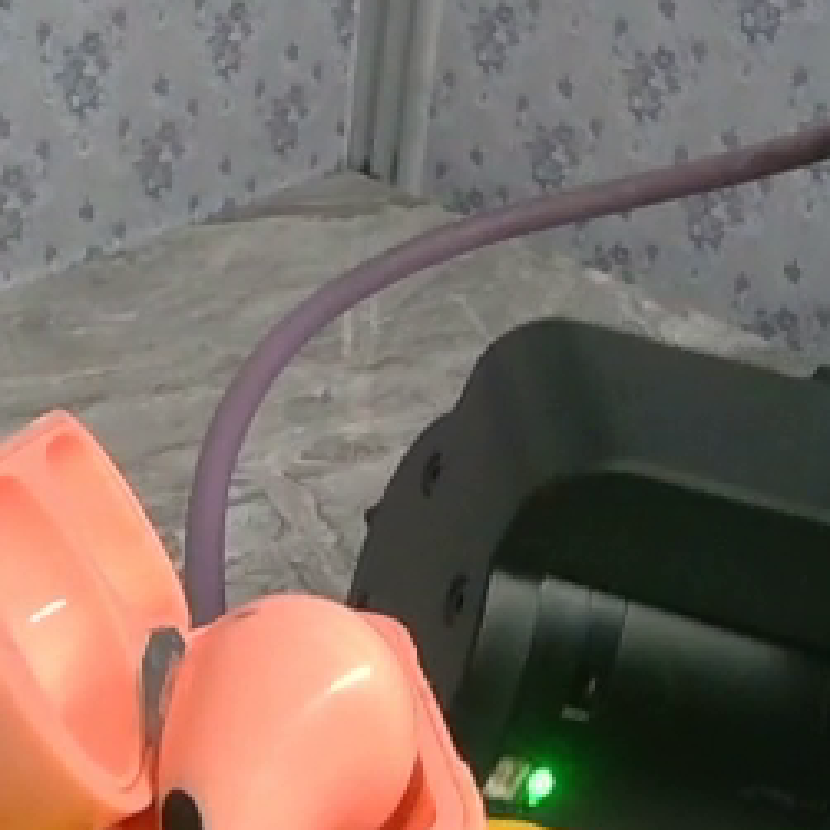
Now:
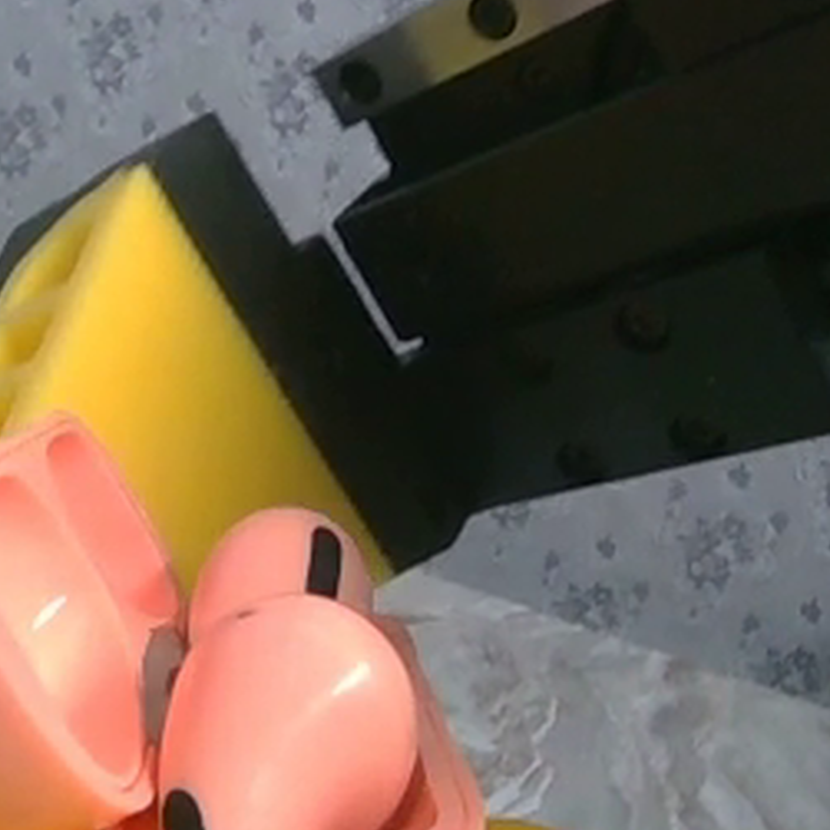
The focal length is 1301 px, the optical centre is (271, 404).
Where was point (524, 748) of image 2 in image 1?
out of view
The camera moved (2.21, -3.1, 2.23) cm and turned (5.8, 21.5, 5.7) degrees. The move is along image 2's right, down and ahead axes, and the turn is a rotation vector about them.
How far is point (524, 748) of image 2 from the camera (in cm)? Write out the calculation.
In image 1: out of view, so can't triangulate
Estimated depth ≈ 59.3 cm
